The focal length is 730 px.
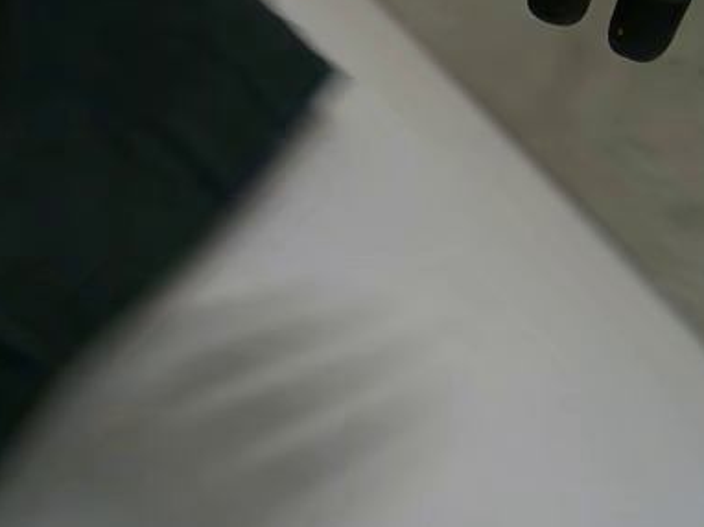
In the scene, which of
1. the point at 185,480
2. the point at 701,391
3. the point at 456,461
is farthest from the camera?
the point at 701,391

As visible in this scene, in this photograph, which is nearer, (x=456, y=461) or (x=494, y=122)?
(x=456, y=461)

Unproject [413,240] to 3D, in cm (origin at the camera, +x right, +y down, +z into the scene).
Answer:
(3.8, -1.5, 44.6)

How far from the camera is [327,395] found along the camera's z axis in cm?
30.6

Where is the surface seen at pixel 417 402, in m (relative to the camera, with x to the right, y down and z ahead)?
(0.030, 0.063, 0.338)

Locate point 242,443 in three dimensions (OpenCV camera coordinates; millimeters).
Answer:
(-40, 64, 265)

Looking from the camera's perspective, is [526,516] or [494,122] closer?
[526,516]

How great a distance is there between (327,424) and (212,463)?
0.058 meters

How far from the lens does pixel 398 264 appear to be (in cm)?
41.4

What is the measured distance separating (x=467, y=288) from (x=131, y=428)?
25.0 centimetres

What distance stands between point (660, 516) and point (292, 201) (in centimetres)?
26.3

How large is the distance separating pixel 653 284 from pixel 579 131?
15.8 centimetres

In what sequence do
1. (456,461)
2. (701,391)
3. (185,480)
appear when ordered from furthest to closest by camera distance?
1. (701,391)
2. (456,461)
3. (185,480)

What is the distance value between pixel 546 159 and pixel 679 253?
150 mm

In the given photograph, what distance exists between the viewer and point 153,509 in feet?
0.743

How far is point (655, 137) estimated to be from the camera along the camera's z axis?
654 millimetres

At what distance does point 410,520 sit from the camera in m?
0.285

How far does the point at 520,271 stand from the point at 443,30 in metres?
0.351

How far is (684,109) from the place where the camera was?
63.6 centimetres

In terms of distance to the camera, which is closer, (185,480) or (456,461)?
(185,480)

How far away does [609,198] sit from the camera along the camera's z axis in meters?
0.686

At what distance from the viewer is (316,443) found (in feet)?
0.934

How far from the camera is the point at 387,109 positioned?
1.924 ft
